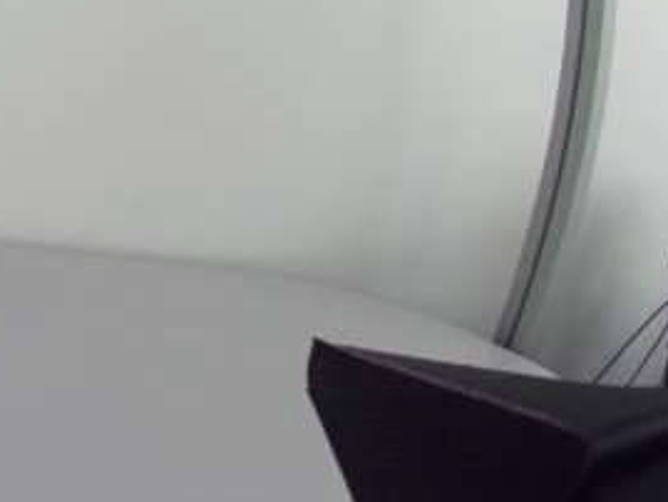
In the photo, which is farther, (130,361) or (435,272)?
(435,272)

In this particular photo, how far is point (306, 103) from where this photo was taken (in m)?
0.785

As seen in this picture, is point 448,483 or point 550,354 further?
point 550,354

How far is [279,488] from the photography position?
1.311 feet

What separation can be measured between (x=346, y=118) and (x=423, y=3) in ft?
0.712

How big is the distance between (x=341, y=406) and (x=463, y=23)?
2.775 ft

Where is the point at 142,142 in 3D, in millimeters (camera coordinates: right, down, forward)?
(-255, -147, 721)

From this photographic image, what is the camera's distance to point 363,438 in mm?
98

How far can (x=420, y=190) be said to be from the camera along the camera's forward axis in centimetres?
89.9

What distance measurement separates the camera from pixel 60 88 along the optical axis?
65.6 centimetres

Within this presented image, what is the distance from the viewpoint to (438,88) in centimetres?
85.2

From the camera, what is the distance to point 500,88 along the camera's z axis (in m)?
0.894

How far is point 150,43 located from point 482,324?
2.491 feet

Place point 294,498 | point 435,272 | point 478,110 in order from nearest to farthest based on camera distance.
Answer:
point 294,498
point 478,110
point 435,272

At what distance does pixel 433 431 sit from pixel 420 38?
0.819m

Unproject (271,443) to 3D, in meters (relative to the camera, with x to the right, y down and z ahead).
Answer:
(-0.044, 0.159, 0.449)

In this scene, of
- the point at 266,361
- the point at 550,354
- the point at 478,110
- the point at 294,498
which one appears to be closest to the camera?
the point at 294,498

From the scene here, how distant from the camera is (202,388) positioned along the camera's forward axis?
0.499 metres

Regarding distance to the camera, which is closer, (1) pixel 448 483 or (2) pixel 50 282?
(1) pixel 448 483

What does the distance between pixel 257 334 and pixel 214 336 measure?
0.050 metres

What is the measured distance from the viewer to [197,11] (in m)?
0.688

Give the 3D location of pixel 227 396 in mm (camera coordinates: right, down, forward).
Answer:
(-92, 133, 498)

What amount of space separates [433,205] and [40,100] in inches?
24.33
